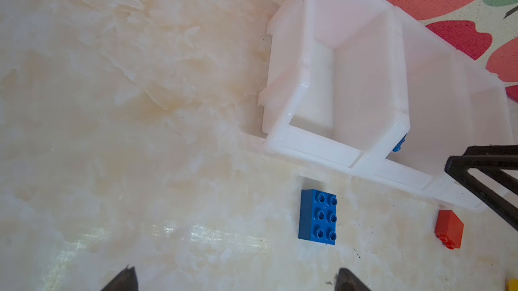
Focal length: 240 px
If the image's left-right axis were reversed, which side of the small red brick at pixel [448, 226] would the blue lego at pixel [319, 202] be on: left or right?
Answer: right
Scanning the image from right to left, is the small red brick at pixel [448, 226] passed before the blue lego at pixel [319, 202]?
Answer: yes
